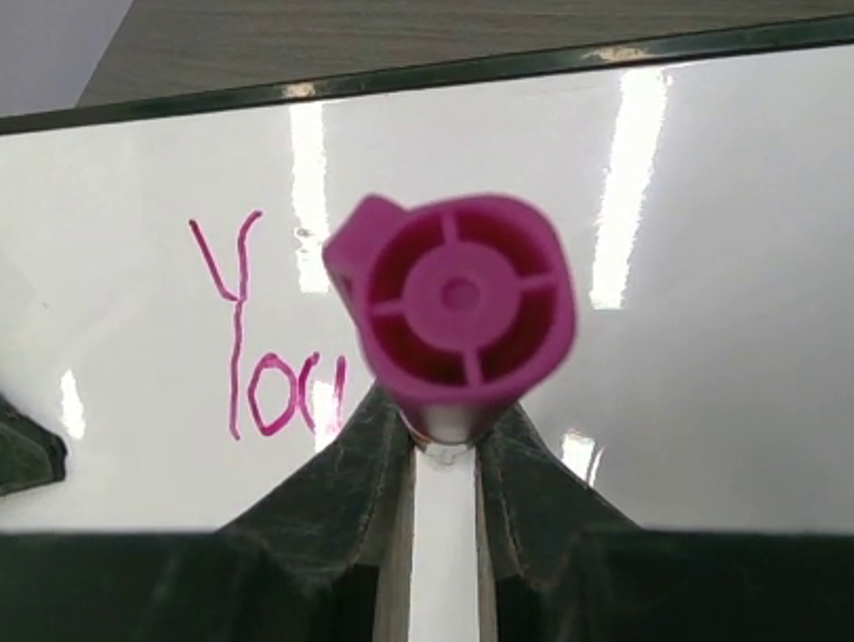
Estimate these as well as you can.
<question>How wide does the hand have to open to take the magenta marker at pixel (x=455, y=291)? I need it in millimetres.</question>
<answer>17 mm</answer>
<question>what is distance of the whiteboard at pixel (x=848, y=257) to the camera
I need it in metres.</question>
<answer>0.160 m</answer>
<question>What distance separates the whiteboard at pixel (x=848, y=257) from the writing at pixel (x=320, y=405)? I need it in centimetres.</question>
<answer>13.5 cm</answer>
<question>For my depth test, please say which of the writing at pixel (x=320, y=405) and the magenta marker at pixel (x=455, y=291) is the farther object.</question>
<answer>the writing</answer>
